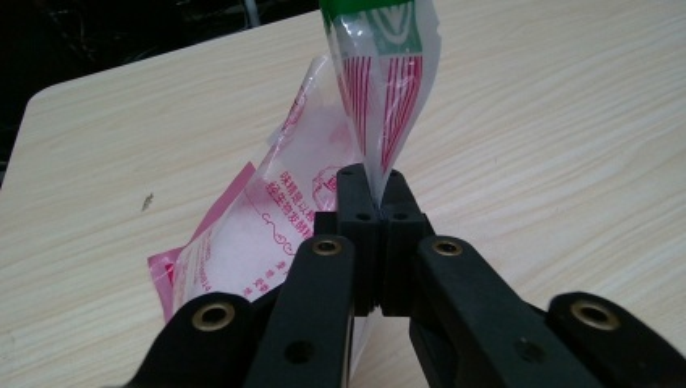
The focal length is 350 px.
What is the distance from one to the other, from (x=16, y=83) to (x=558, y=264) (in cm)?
148.3

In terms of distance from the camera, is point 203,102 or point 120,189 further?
point 203,102

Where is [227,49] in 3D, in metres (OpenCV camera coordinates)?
(-0.125, -0.157, 0.379)

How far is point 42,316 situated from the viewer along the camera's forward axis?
0.202 meters

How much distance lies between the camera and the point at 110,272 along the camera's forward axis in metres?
0.216

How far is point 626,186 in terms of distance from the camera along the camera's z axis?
222mm

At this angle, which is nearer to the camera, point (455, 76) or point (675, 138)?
point (675, 138)

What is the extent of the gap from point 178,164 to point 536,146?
267 mm

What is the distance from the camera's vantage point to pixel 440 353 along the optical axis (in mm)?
70

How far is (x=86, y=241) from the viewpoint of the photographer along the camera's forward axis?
0.233 meters

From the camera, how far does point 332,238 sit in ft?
0.258

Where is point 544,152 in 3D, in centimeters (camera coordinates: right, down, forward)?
(14.2, -2.9, 24.6)

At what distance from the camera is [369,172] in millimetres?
99

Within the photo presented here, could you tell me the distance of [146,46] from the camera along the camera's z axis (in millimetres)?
1524

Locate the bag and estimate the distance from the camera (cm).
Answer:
[385,80], 9.3 cm

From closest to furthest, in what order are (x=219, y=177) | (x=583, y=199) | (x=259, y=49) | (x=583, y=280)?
(x=583, y=280) → (x=583, y=199) → (x=219, y=177) → (x=259, y=49)

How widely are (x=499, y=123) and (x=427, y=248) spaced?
0.226m

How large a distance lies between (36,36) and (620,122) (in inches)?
57.08
